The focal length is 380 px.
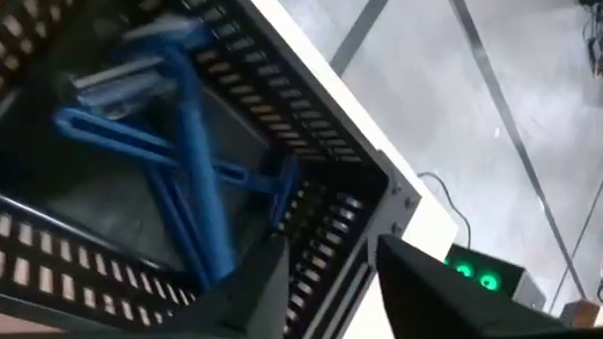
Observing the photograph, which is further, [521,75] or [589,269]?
[589,269]

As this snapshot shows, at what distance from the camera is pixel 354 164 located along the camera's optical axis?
17.9cm

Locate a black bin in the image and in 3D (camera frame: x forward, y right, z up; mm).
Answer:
[318, 150], at (180, 8, 9)

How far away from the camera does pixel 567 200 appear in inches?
118.38

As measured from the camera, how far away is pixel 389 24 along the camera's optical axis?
1.400 metres

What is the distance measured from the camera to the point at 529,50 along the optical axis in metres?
2.142

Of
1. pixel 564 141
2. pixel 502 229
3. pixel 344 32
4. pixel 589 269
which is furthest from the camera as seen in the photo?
pixel 589 269

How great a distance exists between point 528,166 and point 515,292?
1.293 meters

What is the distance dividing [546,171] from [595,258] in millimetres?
2172

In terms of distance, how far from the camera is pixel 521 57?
209.9cm

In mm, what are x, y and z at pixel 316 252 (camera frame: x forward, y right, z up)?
(182, 7, -41)

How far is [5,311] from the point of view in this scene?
0.301 ft

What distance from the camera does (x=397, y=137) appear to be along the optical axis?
152.8cm

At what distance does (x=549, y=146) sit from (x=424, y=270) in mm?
3011

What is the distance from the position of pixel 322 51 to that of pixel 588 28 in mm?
2491

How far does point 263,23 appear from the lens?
0.413 ft

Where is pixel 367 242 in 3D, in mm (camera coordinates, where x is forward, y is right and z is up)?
(195, 34, -38)

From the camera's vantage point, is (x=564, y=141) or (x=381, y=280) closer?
(x=381, y=280)
